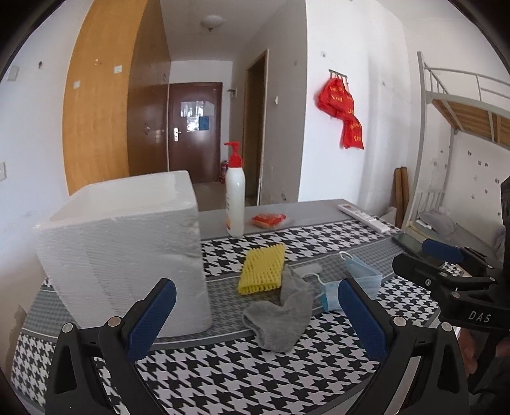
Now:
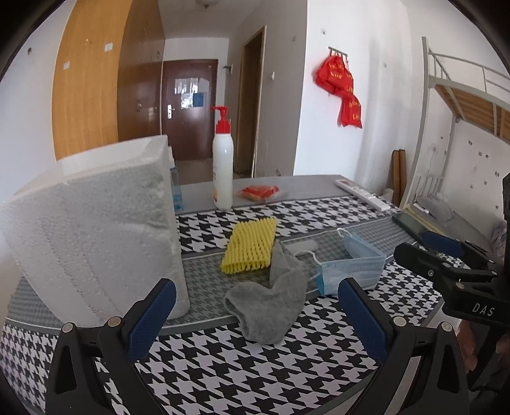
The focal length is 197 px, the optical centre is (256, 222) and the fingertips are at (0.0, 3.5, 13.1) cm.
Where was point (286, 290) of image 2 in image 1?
[295, 308]
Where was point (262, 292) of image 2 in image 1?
[274, 309]
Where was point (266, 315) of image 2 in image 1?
[278, 327]
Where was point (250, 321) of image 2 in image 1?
[265, 333]
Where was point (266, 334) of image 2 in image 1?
[278, 344]
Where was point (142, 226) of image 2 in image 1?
[180, 256]
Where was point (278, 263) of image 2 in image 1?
[287, 284]
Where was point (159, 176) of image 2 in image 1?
[196, 217]
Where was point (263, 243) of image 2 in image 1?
[274, 267]
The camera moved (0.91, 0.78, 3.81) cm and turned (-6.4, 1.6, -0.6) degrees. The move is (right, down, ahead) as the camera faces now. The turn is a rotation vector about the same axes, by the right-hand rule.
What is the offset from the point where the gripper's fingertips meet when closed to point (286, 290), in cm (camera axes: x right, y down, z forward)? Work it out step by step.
Same point in image 1: (295, 308)
Lens distortion: small
With the camera's turn undone = (295, 308) rotated by (6.4, -1.6, 0.6) degrees = (287, 283)
Shift in y = 283 − 290 = -7 px, too small to triangulate
Depth ≈ 20.1 cm
Right of the camera ≈ 3.2 cm
Down from the camera ≈ 7.4 cm
Offset = (right, down, depth) − fingertips = (3.2, 7.4, 20.1) − (0.0, 3.5, 13.1) = (3.2, 3.9, 7.0) cm
Would closing now pinch that exact spot? no
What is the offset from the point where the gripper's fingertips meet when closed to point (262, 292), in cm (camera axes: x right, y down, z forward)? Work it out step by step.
Same point in image 1: (274, 309)
Lens distortion: small
With the camera's turn undone = (274, 309) rotated by (6.4, -1.6, 0.6) degrees = (267, 284)
Shift in y = 284 − 292 = -8 px, too small to triangulate
Depth ≈ 19.9 cm
Right of the camera ≈ 0.6 cm
Down from the camera ≈ 7.4 cm
Offset = (right, down, depth) − fingertips = (0.6, 7.4, 19.9) − (0.0, 3.5, 13.1) = (0.6, 3.9, 6.8) cm
Would closing now pinch that exact spot? no
